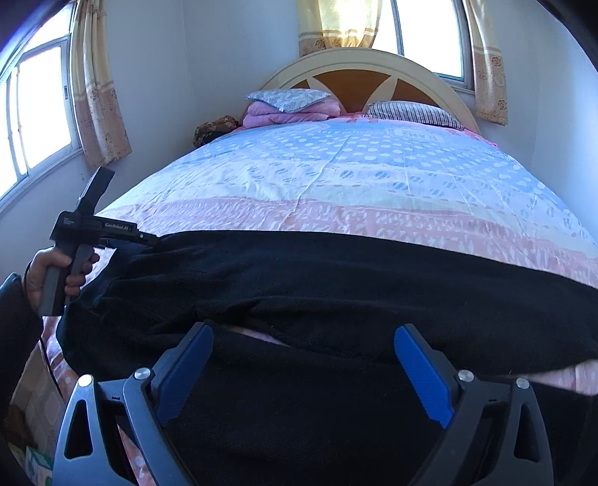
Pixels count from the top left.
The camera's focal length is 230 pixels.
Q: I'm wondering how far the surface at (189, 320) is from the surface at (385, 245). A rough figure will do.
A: 21 cm
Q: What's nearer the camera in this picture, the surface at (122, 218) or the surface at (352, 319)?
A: the surface at (352, 319)
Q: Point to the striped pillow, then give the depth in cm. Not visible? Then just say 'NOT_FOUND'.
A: (410, 111), 114 cm
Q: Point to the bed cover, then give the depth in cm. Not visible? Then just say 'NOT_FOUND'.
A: (357, 179), 43 cm
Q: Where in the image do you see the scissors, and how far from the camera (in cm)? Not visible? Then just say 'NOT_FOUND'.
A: NOT_FOUND
